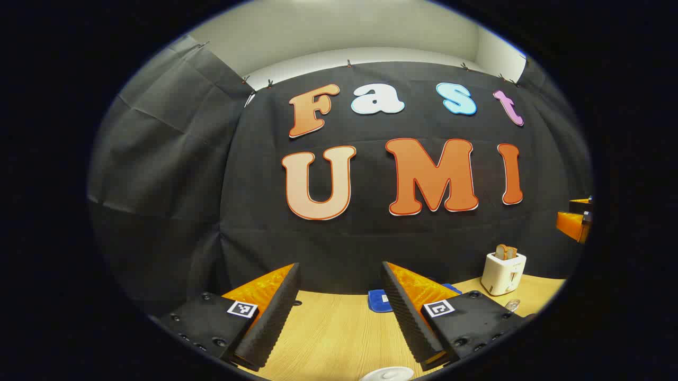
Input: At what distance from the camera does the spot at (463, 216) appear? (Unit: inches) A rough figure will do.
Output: About 19 in
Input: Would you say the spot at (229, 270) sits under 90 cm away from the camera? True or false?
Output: True
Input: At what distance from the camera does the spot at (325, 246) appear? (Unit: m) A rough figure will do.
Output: About 0.62 m
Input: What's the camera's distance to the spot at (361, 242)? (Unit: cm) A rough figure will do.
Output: About 59 cm
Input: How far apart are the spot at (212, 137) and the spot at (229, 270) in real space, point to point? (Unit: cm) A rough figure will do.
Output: About 70 cm
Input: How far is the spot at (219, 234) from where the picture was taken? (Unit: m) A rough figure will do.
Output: About 0.60 m
